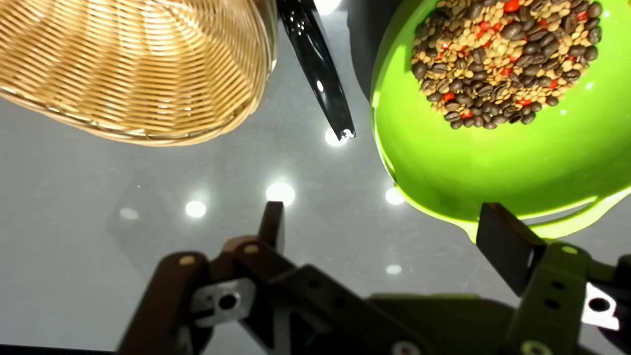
the wicker basket at (x=148, y=74)/point (x=313, y=268) farther from lens: the wicker basket at (x=148, y=74)
point (x=563, y=60) camera depth: 244 mm
spatial distance point (x=26, y=283) to the wicker basket at (x=148, y=74): 457 mm
point (x=31, y=104) camera depth: 230 mm
distance point (x=353, y=305) to point (x=31, y=104): 251 mm
